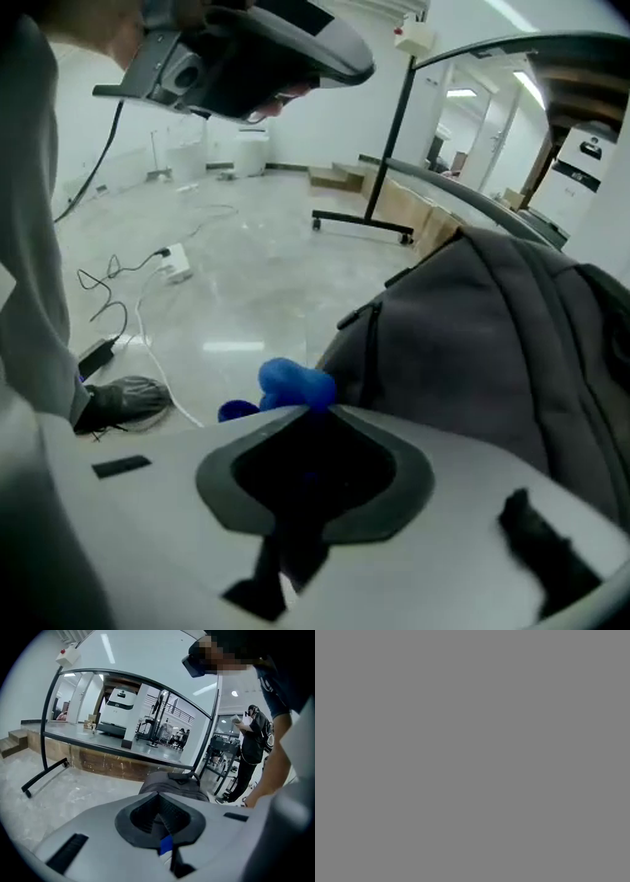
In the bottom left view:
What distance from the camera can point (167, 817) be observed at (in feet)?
0.265

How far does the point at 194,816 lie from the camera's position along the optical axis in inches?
2.05

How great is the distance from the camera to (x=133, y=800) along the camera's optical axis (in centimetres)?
7.8

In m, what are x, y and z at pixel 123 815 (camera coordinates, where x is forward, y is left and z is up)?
(0.052, 0.030, -0.052)

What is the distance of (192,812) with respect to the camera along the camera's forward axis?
56mm

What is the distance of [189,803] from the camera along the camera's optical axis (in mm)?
71

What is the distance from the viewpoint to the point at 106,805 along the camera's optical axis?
6.0 centimetres

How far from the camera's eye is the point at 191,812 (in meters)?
0.057

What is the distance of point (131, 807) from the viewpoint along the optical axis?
0.208 ft

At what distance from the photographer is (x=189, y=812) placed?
0.057 meters
